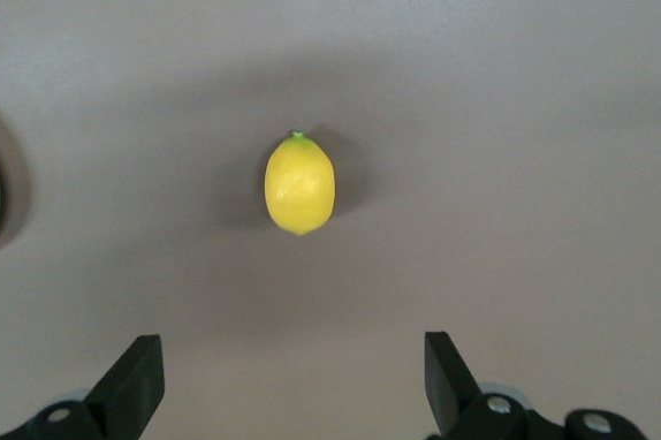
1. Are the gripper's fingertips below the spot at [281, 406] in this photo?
No.
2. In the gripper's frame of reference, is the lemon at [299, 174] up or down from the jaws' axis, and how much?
Up: 1.5in.
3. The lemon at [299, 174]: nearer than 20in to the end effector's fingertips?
Yes.
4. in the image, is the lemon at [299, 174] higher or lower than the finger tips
Higher.
